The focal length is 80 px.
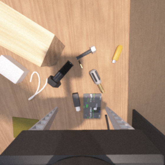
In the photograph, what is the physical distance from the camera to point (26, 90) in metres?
0.225

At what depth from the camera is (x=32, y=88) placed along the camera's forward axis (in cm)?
22.4

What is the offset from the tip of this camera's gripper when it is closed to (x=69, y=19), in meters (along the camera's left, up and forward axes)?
(0.029, 0.208, 0.009)

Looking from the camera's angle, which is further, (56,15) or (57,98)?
(57,98)

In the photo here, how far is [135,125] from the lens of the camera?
129.3 centimetres

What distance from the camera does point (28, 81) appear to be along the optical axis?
21.9 centimetres

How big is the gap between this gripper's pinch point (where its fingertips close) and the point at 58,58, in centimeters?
13.7

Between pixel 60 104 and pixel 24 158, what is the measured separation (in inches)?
7.05

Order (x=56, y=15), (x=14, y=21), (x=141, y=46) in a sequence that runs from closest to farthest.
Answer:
(x=14, y=21) < (x=56, y=15) < (x=141, y=46)

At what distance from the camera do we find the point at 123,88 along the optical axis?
0.751ft

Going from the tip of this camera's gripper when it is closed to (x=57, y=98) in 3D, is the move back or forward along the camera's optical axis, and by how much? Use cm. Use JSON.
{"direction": "forward", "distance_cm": 5.8}

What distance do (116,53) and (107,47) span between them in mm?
26

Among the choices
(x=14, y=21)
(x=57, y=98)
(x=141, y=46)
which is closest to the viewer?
(x=14, y=21)

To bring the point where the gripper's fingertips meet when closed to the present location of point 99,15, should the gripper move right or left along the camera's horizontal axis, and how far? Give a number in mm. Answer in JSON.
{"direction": "right", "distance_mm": 43}

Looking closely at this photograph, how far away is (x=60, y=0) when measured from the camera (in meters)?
0.175

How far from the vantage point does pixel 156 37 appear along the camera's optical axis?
1.062 meters

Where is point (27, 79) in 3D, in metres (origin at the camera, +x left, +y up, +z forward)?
(0.154, 0.009, 0.217)

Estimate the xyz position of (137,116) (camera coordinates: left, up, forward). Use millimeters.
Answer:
(-857, -530, 1204)

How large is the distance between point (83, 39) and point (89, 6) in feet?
0.230

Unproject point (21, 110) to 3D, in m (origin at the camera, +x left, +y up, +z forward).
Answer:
(0.187, -0.087, 0.241)

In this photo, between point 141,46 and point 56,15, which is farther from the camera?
point 141,46

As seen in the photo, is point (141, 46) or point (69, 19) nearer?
point (69, 19)

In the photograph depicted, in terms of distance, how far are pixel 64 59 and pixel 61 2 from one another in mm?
123

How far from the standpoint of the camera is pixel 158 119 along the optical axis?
1.392 meters

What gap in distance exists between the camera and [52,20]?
0.184 meters

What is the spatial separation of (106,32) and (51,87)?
0.673 feet

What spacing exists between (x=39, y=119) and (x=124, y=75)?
0.294 meters
